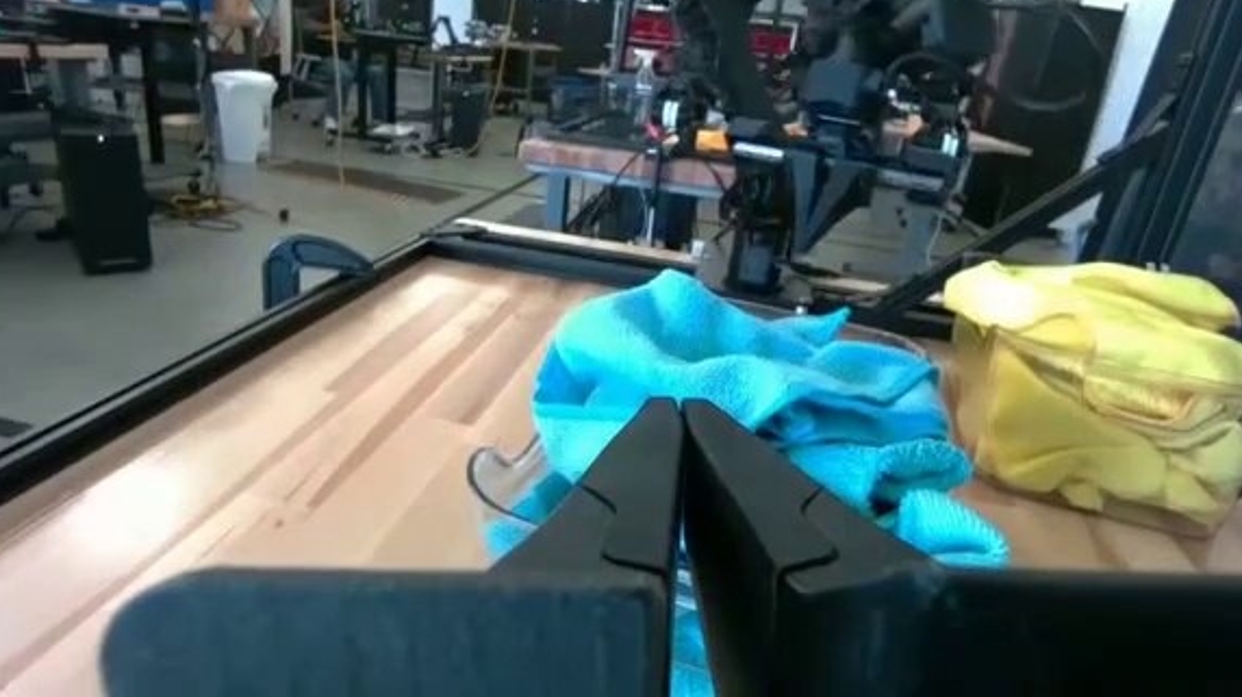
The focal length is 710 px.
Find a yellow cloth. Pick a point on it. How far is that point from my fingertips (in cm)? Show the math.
Where the fingertips would meet: at (687, 435), depth ~ 11.0 cm
Yellow cloth: at (1106, 391), depth ~ 42.1 cm
Forward = object depth - fingertip depth = 42.1 - 11.0 = 31.1 cm
Right of the fingertips ~ 28.3 cm
Down from the fingertips ~ 2.9 cm
Total distance = sqrt(forward**2 + right**2 + down**2) = sqrt(31.1**2 + 28.3**2 + 2.9**2) = 42.1 cm
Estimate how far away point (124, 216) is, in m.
2.90
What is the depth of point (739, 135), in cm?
59.4
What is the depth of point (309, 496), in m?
0.38
